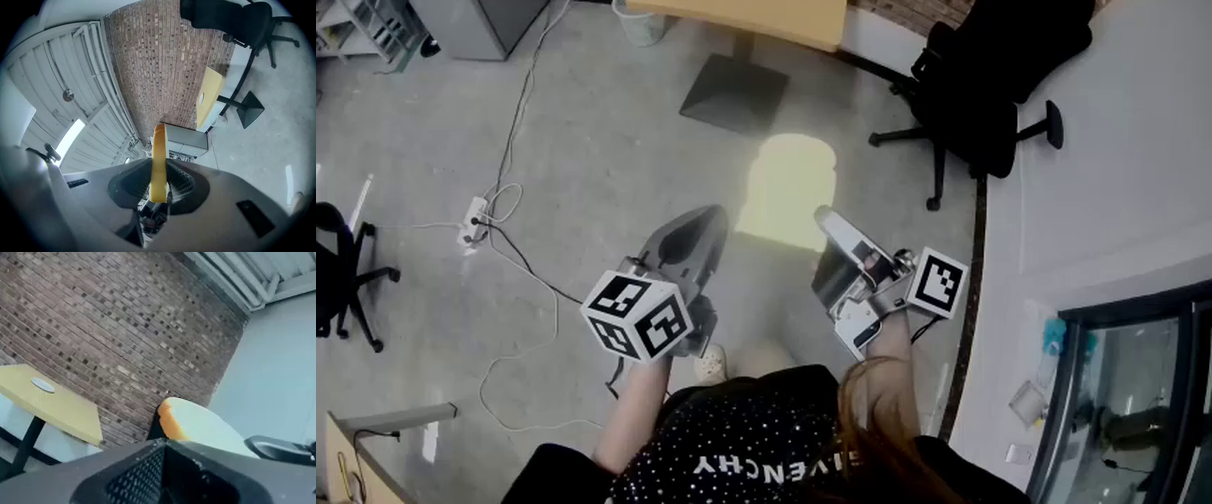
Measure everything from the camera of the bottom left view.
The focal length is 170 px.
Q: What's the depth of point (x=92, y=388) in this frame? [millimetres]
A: Maybe 1467 millimetres.
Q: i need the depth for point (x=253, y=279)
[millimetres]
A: Roughly 1429 millimetres from the viewpoint.
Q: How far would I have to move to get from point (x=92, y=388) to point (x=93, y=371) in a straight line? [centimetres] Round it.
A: The distance is about 16 centimetres.
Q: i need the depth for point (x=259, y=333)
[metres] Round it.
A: Point (x=259, y=333) sits about 1.81 metres away.
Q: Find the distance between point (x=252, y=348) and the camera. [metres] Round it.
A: I'd say 1.79 metres.
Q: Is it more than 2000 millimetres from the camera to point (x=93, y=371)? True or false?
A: false
